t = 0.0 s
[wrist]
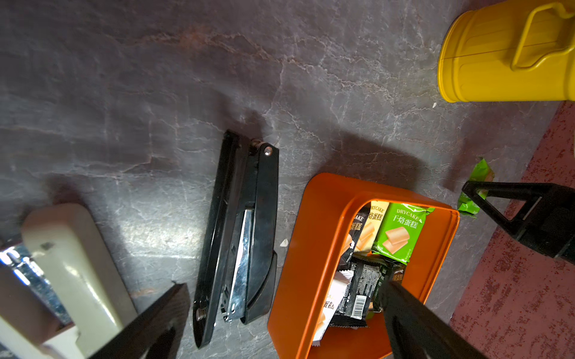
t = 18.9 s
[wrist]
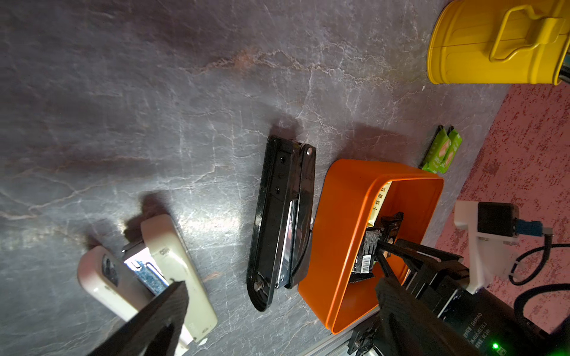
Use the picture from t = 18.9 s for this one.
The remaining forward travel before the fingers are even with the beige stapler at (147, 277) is 1 inch.
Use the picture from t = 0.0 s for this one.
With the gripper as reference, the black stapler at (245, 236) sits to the left.
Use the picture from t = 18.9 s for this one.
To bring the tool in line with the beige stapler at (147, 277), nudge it left.
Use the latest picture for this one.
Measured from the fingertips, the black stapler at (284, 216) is 3 inches away.
